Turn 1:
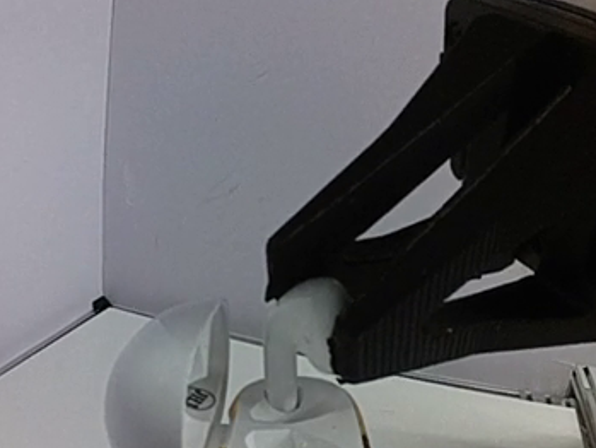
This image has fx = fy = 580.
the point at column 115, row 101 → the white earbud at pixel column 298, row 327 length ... 817 mm
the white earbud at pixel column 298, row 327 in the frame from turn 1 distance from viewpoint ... 97 mm
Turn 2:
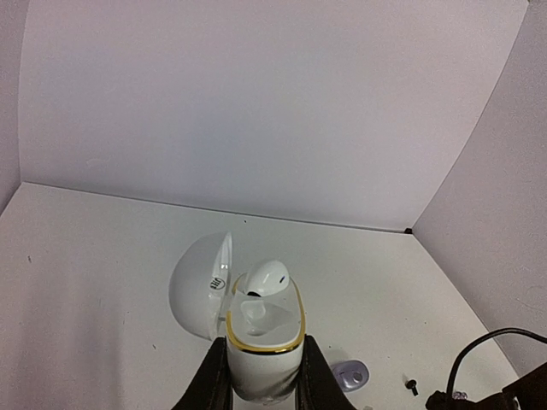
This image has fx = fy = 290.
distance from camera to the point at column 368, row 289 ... 584 mm
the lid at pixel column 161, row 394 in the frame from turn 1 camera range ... 86 mm
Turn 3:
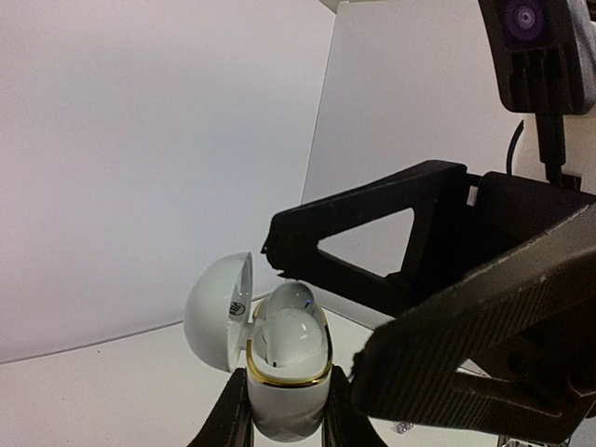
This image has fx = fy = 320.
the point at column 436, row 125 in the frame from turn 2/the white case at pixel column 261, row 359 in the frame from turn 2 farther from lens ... The point at column 436, row 125 in the frame from turn 2
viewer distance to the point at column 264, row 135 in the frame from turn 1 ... 792 mm
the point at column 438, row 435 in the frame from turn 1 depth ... 629 mm
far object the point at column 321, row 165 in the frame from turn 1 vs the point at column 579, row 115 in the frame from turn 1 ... The point at column 321, row 165 in the frame from turn 1
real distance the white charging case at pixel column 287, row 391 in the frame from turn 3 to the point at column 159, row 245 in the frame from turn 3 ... 625 mm
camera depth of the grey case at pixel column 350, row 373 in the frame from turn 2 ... 357 mm
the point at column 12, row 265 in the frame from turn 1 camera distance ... 690 mm
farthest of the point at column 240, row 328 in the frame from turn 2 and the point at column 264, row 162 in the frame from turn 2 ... The point at column 264, row 162 in the frame from turn 2
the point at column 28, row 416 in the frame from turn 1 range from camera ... 577 mm
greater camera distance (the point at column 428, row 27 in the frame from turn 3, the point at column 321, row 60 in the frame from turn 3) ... The point at column 321, row 60 in the frame from turn 3
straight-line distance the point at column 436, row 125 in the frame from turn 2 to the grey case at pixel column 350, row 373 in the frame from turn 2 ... 665 mm
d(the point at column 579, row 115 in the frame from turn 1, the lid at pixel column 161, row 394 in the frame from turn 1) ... 86 mm
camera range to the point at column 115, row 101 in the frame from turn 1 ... 838 mm
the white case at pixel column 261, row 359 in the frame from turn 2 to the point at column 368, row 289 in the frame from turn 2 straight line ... 584 mm
